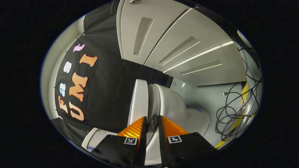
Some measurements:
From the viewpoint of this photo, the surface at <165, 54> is 26 cm away.
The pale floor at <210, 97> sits 40 cm from the camera.
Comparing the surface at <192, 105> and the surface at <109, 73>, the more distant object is the surface at <109, 73>.
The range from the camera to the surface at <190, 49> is 18 cm.
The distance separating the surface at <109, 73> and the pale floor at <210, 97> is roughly 110 cm.
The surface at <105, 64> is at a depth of 85 cm.
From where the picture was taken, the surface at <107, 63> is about 86 cm away.
